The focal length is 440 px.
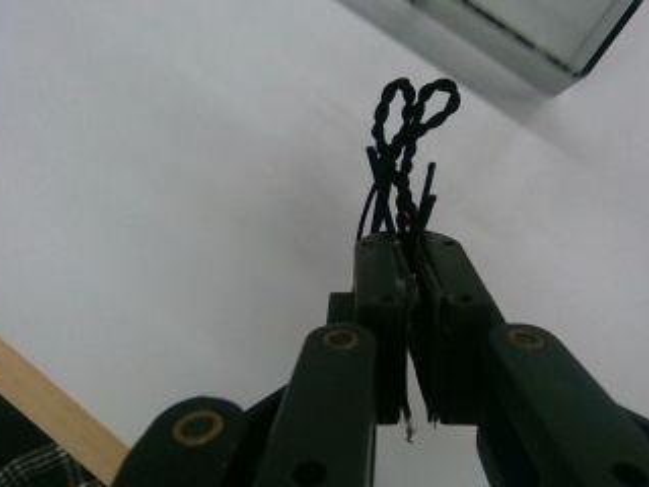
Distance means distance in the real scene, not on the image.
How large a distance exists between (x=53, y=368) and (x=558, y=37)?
0.277 metres

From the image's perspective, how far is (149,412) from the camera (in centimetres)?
22.8

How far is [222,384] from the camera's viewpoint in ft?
0.704

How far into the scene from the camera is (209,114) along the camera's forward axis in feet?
0.650

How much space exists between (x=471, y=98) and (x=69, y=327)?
0.218 metres

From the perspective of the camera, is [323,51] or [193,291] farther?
[193,291]

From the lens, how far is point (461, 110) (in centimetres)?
17.2

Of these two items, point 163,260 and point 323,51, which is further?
point 163,260

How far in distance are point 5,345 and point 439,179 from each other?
0.233 meters

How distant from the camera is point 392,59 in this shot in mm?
176

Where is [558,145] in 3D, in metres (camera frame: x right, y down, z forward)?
(0.092, -0.039, 0.164)

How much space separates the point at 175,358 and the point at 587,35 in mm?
224

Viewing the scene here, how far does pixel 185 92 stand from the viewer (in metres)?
0.200

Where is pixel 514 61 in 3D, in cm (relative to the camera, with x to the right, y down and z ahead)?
(7.2, -6.9, 16.1)

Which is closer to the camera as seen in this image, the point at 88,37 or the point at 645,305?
the point at 645,305

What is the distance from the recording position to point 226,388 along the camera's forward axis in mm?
215

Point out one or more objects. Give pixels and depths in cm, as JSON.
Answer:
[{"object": "box", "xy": [536, 45], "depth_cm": 15.9}]

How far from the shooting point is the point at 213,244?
206mm
